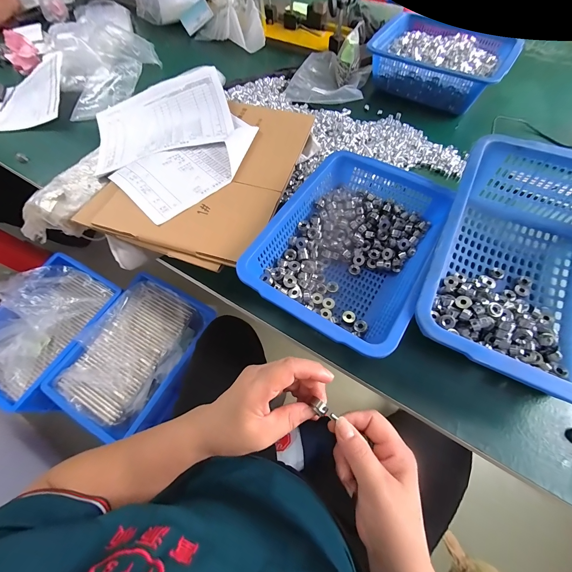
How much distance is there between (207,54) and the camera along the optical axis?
0.878 m

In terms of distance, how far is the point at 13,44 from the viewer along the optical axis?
71.0 centimetres

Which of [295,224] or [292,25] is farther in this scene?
[292,25]

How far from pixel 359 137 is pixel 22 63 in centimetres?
94.1

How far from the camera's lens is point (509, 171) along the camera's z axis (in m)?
0.431

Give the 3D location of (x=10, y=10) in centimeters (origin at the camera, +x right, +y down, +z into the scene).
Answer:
(-87.1, -87.0, 84.0)

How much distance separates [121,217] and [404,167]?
0.561 m

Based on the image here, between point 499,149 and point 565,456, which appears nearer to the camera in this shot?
point 565,456

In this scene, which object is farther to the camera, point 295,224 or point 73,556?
point 295,224

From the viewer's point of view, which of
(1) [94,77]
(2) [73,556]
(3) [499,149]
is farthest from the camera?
(1) [94,77]

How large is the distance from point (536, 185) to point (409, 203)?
19.3 centimetres

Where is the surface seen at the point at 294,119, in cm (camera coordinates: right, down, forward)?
(1.9, -36.2, 57.8)

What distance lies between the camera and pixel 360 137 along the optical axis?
0.591 metres

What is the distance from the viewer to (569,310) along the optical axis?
41.1 centimetres

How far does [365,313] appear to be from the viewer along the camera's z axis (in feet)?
1.385

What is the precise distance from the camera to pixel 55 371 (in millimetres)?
729

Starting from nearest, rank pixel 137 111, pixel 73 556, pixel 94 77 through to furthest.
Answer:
pixel 73 556 → pixel 137 111 → pixel 94 77

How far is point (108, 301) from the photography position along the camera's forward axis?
2.665 ft

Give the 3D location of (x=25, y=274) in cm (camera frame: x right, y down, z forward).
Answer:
(-80.3, -3.4, 81.8)

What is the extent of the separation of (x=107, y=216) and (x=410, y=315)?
1.599 feet

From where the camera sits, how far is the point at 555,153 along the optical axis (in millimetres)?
390

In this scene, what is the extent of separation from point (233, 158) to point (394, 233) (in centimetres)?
32.4

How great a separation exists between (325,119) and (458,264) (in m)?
0.448
